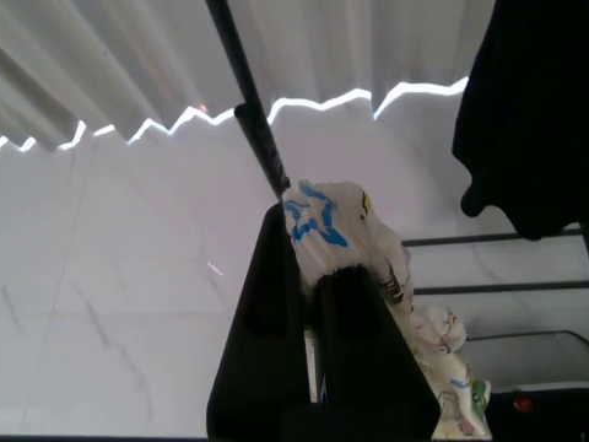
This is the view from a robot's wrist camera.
Where along the depth axis is the surface at [567, 325], counting from the camera? Give it in centimetres. Return JSON. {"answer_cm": 102}
How far does the surface at [178, 230] lie from the point of view of this shot? Give it in centimetres. Return JSON. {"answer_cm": 130}
Can you tell if the surface at [430, 48] is more than 220 centimetres away from the camera? Return JSON. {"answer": false}
Compare the surface at [239, 249] with the surface at [43, 160]: which one is closer to the camera? Return JSON. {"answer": "surface at [239, 249]"}
I need to know which of the surface at [447, 231] and the surface at [486, 87] is farther from the camera. Return JSON. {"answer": "surface at [447, 231]"}
How far off is the surface at [239, 249] from the surface at [43, 160]? Give it in centimetres. Return JSON. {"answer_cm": 93}
